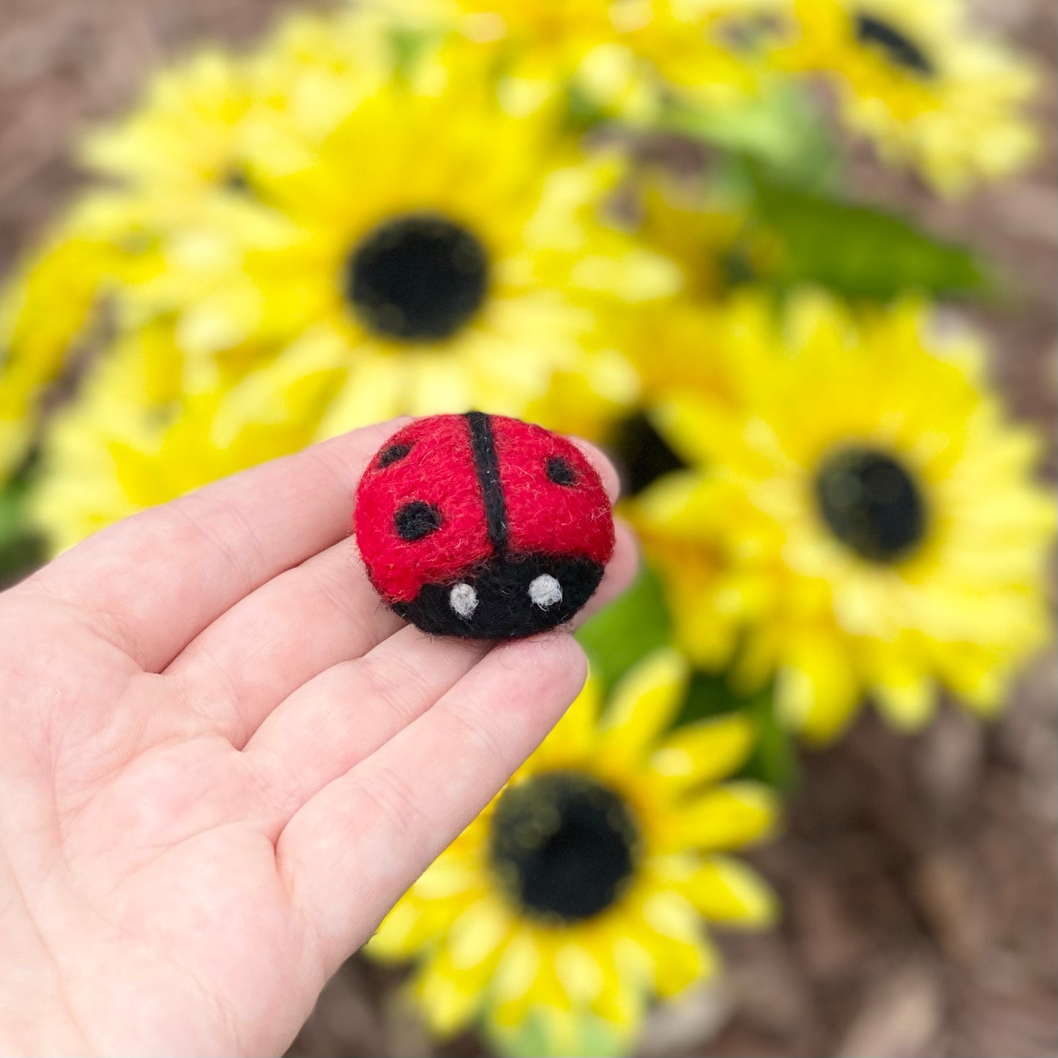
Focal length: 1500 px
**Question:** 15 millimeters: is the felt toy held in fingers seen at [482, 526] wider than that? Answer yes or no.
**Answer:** yes

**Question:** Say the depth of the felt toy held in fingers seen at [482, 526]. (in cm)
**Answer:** Roughly 23.9 centimeters from the viewpoint.

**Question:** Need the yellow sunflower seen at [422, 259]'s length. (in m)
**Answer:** Estimated 0.103 meters.

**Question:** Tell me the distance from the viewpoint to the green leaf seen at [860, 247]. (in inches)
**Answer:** Around 13.9 inches.

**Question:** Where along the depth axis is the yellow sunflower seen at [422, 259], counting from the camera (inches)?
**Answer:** Roughly 12.1 inches from the viewpoint.

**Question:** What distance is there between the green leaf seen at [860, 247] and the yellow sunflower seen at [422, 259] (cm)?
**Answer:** Somewhere around 11.0 centimeters.

